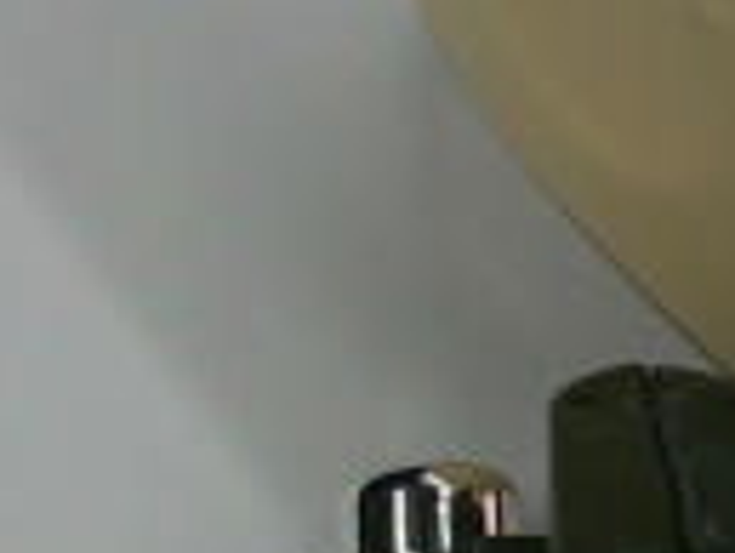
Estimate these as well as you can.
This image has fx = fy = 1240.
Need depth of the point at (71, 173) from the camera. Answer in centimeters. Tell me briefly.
Along the camera's viewing axis, the point at (71, 173) is 15.7 centimeters out.
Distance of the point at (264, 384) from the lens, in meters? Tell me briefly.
The z-distance from the camera to the point at (264, 384) is 0.142 meters.
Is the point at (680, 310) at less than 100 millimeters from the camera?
nope
